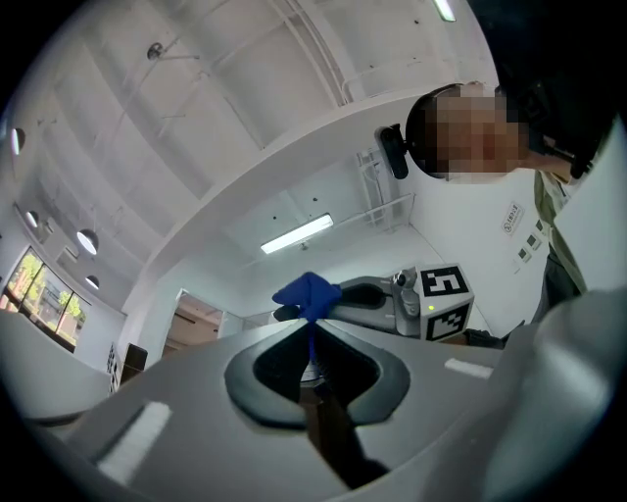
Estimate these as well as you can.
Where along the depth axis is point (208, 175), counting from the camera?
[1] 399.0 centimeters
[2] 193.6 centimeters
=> 2
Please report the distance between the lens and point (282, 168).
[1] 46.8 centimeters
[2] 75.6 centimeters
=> 2
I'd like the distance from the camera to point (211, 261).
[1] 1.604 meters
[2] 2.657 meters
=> 2
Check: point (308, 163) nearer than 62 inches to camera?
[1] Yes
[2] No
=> 1
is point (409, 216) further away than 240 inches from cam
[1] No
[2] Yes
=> 1
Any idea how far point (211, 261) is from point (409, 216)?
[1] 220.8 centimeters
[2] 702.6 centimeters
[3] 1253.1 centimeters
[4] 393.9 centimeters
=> 4
